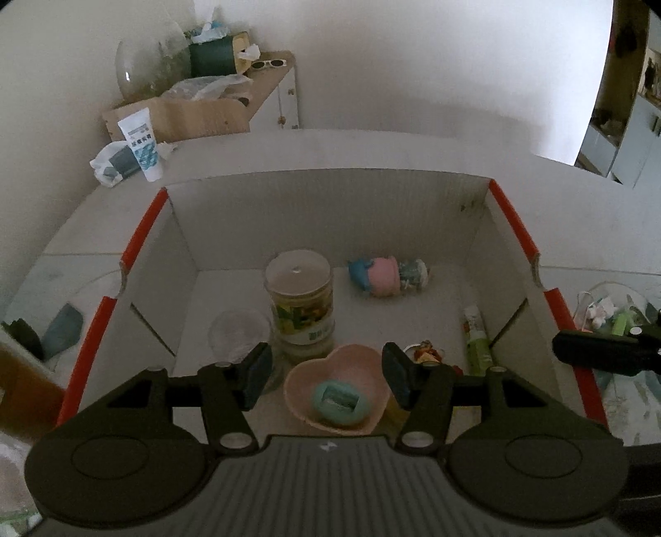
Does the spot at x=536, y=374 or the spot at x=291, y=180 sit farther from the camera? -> spot at x=291, y=180
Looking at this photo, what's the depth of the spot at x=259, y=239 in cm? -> 27.2
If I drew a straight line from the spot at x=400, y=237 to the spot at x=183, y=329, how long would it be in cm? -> 21.2
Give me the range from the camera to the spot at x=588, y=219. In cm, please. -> 35.6
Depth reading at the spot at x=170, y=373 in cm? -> 22.6
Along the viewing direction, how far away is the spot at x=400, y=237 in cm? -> 26.9
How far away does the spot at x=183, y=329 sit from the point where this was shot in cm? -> 25.6
